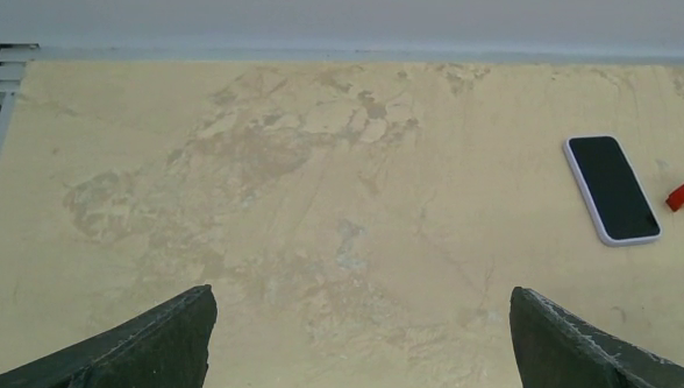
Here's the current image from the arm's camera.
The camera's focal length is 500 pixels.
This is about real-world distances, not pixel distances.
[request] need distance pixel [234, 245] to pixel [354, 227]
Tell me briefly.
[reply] roughly 4.8 inches
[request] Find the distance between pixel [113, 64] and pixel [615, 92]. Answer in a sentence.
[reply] The distance is about 25.8 inches.
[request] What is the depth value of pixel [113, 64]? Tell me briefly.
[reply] Close to 24.6 inches.
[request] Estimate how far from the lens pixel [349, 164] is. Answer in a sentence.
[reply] The depth is 22.4 inches.
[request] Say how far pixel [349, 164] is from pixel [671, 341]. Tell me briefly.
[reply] About 15.4 inches.
